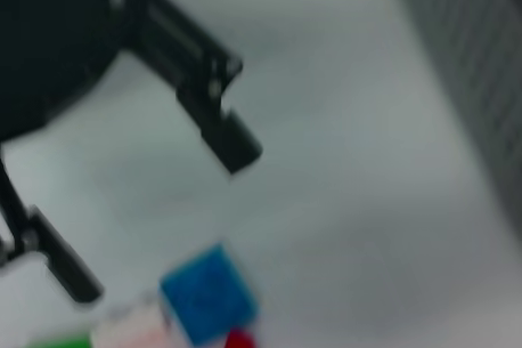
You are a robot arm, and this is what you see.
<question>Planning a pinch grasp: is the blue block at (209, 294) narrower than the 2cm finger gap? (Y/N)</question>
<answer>N.</answer>
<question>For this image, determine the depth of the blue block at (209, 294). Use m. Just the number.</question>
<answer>0.290</answer>
